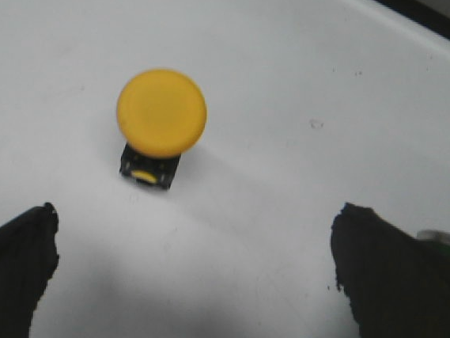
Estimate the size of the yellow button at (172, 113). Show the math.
Physical size ≈ 3.7 cm
Endpoints: (117, 113), (206, 113)
Size in the image = 206 − 117 = 89 px
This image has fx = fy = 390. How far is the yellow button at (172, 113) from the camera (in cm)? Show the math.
Distance from the camera = focal length × physical size ÷ size in the image = 390 × 3.7 ÷ 89 = 16.2 cm
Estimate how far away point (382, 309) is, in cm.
9.0
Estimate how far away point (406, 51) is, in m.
0.289
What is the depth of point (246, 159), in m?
0.242
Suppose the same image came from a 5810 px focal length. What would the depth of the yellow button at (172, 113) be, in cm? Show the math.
Distance from the camera = focal length × physical size ÷ size in the image = 5810 × 3.7 ÷ 89 = 241.5 cm
